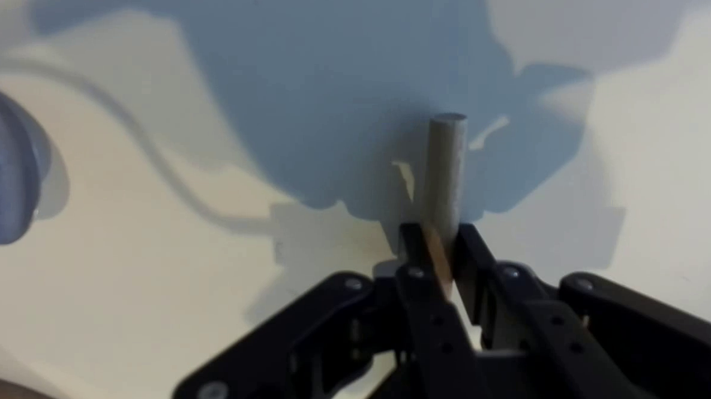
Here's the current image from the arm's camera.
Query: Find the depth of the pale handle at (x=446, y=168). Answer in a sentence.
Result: The pale handle at (x=446, y=168) is at a depth of 146 millimeters.
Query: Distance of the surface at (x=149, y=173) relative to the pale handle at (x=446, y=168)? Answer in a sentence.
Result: The distance separating the pale handle at (x=446, y=168) and the surface at (x=149, y=173) is roughly 107 millimeters.
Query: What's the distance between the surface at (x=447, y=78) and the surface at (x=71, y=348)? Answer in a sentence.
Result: The distance from the surface at (x=447, y=78) to the surface at (x=71, y=348) is 198 millimeters.
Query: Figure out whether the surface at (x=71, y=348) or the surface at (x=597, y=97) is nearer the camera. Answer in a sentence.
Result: Depth-wise, of the surface at (x=597, y=97) and the surface at (x=71, y=348), the nearer is the surface at (x=597, y=97).
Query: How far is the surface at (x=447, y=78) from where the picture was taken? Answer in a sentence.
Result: By my estimate, the surface at (x=447, y=78) is 148 millimeters from the camera.
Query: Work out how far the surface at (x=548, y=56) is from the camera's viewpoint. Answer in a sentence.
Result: The estimated depth of the surface at (x=548, y=56) from the camera is 145 millimeters.
